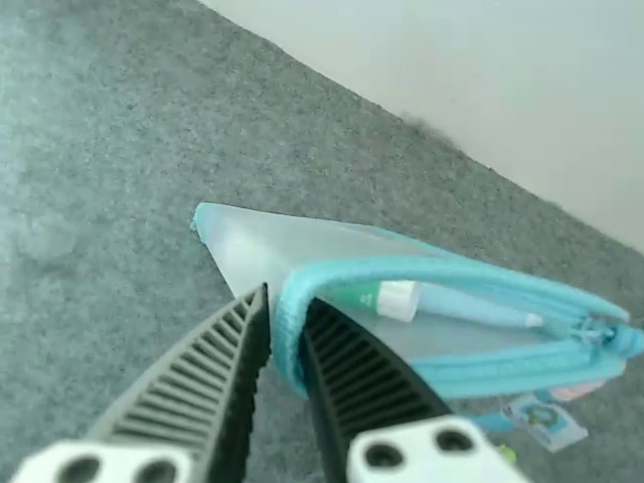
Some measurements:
sensor-to-spot at pixel (416,441) distance: 7.4cm
farther from viewpoint the spot at pixel (137,367) vs the spot at pixel (412,93): the spot at pixel (412,93)
depth of the spot at pixel (499,117): 31.4cm
